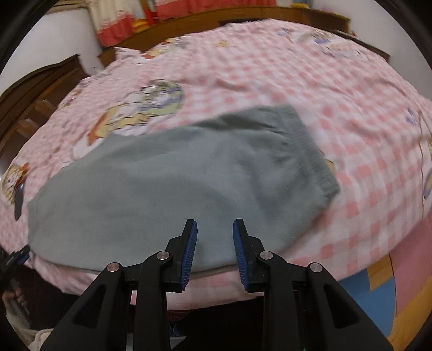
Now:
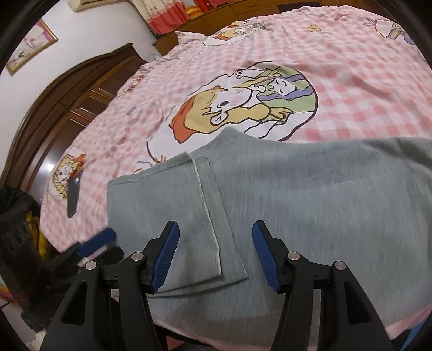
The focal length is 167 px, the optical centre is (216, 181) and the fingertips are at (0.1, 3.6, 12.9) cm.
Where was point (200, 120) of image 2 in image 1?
[103, 129]
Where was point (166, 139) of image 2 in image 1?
[83, 145]
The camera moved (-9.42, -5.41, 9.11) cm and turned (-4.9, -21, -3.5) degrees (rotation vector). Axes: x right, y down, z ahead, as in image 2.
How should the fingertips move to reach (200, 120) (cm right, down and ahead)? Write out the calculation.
Same point in image 1: (103, 129)
Lens distortion: too large to triangulate
Depth by eye ≈ 25.4 cm
Right of the camera ≈ -2.5 cm
Down from the camera ≈ -9.9 cm
Offset = (right, down, depth) − fingertips = (-2.5, -9.9, 25.4) − (0.1, 3.6, 12.9) = (-2.6, -13.5, 12.5) cm
Is that point where the fingertips would close? no
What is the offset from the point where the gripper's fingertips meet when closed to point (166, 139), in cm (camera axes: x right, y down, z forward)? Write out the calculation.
Same point in image 1: (83, 145)
Lens distortion: too large to triangulate
Depth by eye ≈ 28.9 cm
Right of the camera ≈ -9.2 cm
Down from the camera ≈ -7.8 cm
Offset = (right, down, depth) − fingertips = (-9.2, -7.8, 28.9) − (0.1, 3.6, 12.9) = (-9.3, -11.4, 16.0) cm
Is that point where the fingertips would close? no
